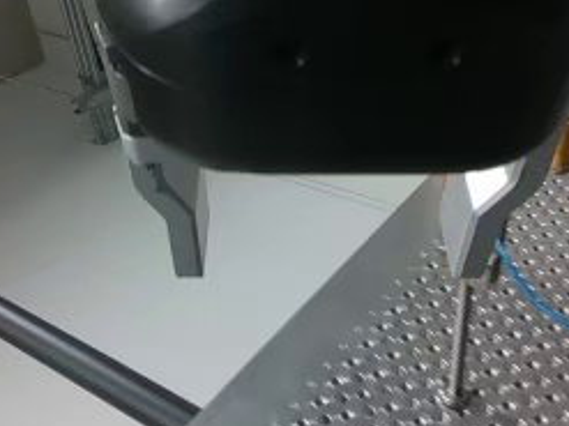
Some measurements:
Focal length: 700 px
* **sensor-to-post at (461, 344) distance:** 0.42 m
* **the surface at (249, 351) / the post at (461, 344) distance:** 1.07 m
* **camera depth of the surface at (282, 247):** 1.71 m
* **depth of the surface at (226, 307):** 1.56 m
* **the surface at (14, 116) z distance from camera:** 2.42 m
